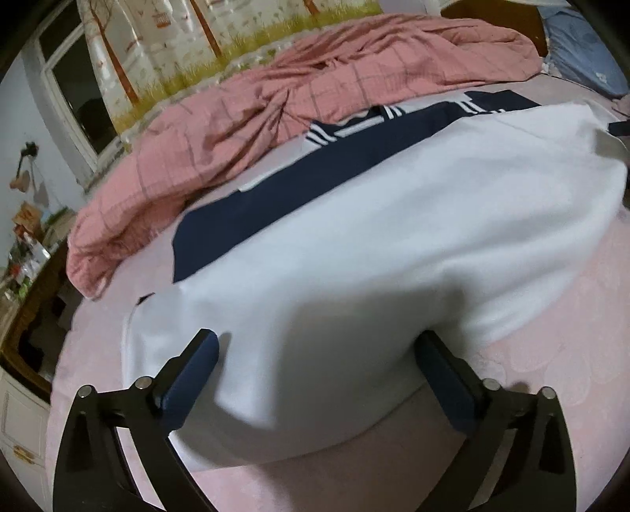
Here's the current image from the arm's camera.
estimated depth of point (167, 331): 12.6cm
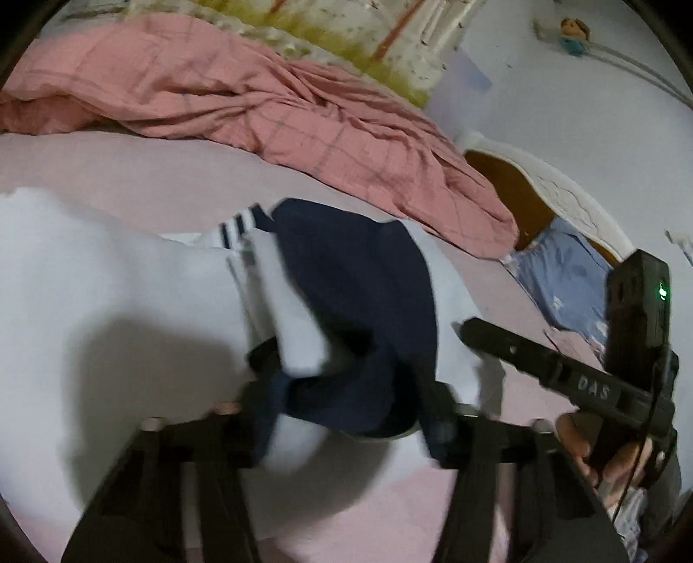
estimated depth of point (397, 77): 85.0cm
